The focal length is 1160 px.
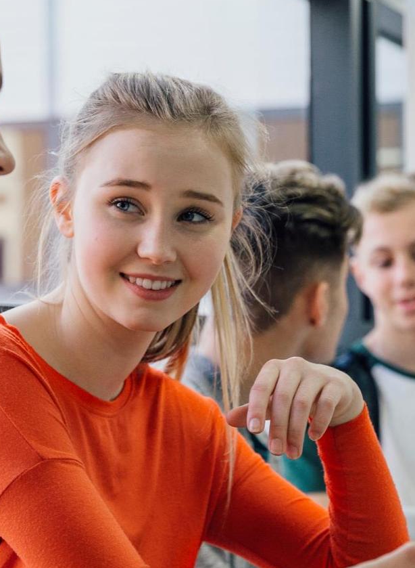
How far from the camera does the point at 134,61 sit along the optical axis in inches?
57.2

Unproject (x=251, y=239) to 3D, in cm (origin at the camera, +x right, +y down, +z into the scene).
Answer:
(6, -6, 156)

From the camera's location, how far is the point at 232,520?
1.33m

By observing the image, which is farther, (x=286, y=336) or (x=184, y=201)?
(x=286, y=336)

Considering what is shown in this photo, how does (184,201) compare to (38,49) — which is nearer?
(184,201)

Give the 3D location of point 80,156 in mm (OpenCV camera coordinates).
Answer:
(-139, -139, 1271)

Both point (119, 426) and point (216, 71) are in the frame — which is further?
point (216, 71)

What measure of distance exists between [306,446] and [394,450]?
0.33m

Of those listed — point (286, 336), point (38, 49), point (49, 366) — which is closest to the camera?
point (49, 366)

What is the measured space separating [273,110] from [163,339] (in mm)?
1674

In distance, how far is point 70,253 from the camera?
1.30m

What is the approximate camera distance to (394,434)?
226 cm

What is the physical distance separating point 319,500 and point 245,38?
1.18 m

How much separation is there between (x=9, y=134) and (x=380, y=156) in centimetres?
138

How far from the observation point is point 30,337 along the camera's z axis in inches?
47.1

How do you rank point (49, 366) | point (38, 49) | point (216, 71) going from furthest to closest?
point (216, 71) > point (38, 49) > point (49, 366)

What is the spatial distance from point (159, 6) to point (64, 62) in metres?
0.24

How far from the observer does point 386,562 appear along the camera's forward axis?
83cm

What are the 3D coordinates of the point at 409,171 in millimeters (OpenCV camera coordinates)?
(448, -249, 2576)

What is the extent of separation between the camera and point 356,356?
235cm

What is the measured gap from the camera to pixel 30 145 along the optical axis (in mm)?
3000

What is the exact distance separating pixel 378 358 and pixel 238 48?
807 mm

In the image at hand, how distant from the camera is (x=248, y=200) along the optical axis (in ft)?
4.82
